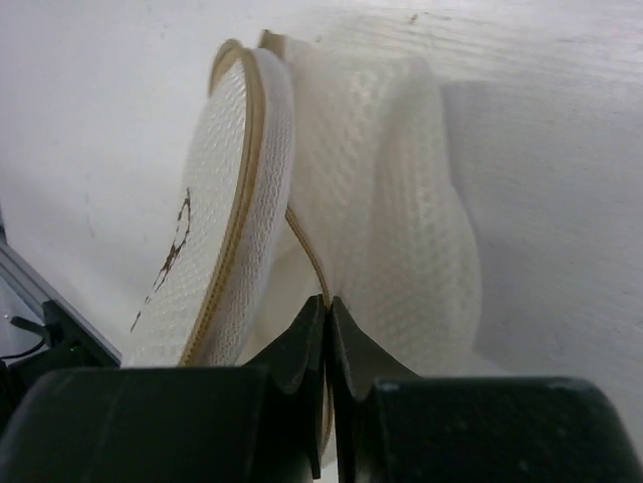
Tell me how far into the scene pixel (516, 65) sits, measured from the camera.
Pixel (516, 65) appears at a camera distance of 12.9 cm.
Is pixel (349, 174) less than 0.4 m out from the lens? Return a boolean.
True
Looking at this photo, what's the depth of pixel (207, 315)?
Measured from the camera, pixel (207, 315) is 11.2 cm away.
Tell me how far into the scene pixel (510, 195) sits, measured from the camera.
Pixel (510, 195) lies at roughly 13.9 cm from the camera.
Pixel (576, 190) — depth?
Relative to the camera, pixel (576, 190) sits at a depth of 12.7 cm.
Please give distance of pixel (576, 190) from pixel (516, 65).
distance from pixel (576, 190) to pixel (516, 65) is roughly 4.5 cm
